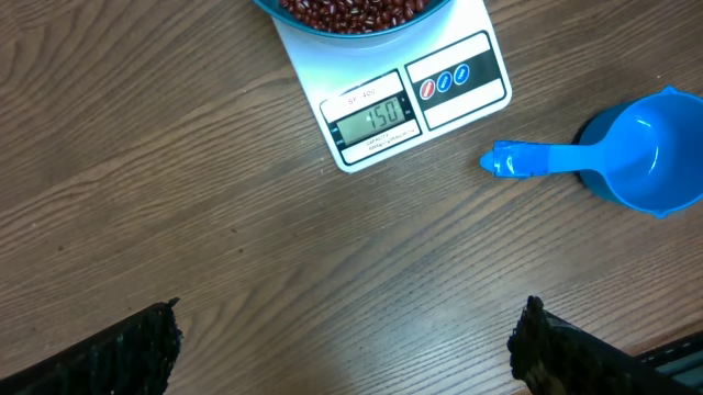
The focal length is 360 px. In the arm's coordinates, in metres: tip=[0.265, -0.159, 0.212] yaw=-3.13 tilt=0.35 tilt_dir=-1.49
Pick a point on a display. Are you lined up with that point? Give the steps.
Display: at (381, 115)
Spot straight below the gripper: (357, 211)
Gap right in the picture ~ 0.018 m
Gap up in the picture ~ 0.080 m
Picture right, in the arm's axes = (cos(yaw), sin(yaw)) = (cos(-3.13), sin(-3.13)) = (-1.000, -0.012)
Picture up, in the arm's axes = (-sin(yaw), cos(yaw)) = (0.012, -1.000)
Move = gap right * picture right + gap up * picture up = 0.018 * (-1.000, -0.012) + 0.080 * (0.012, -1.000) = (-0.017, -0.080) m
Goal = tip + move = (0.265, -0.159) + (-0.017, -0.080) = (0.248, -0.239) m
Distance to move = sqrt((-0.017)**2 + (-0.080)**2) = 0.082 m
Lined up (within 0.02 m)? 0.082 >= 0.02, so no
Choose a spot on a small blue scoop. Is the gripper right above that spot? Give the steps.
Small blue scoop: at (635, 157)
Spot straight below the gripper: (357, 211)
Gap right in the picture ~ 0.235 m
Gap up in the picture ~ 0.049 m
Picture right, in the arm's axes = (cos(yaw), sin(yaw)) = (cos(-3.13), sin(-3.13)) = (-1.000, -0.012)
Picture up, in the arm's axes = (-sin(yaw), cos(yaw)) = (0.012, -1.000)
Move = gap right * picture right + gap up * picture up = 0.235 * (-1.000, -0.012) + 0.049 * (0.012, -1.000) = (-0.234, -0.052) m
Goal = tip + move = (0.265, -0.159) + (-0.234, -0.052) = (0.031, -0.211) m
Distance to move = sqrt((-0.234)**2 + (-0.052)**2) = 0.240 m
Lined up (within 0.02 m)? 0.240 >= 0.02, so no
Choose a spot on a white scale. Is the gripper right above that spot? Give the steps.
White scale: at (401, 86)
Spot straight below the gripper: (357, 211)
Gap right in the picture ~ 0.033 m
Gap up in the picture ~ 0.103 m
Picture right, in the arm's axes = (cos(yaw), sin(yaw)) = (cos(-3.13), sin(-3.13)) = (-1.000, -0.012)
Picture up, in the arm's axes = (-sin(yaw), cos(yaw)) = (0.012, -1.000)
Move = gap right * picture right + gap up * picture up = 0.033 * (-1.000, -0.012) + 0.103 * (0.012, -1.000) = (-0.032, -0.103) m
Goal = tip + move = (0.265, -0.159) + (-0.032, -0.103) = (0.233, -0.262) m
Distance to move = sqrt((-0.032)**2 + (-0.103)**2) = 0.108 m
Lined up (within 0.02 m)? 0.108 >= 0.02, so no
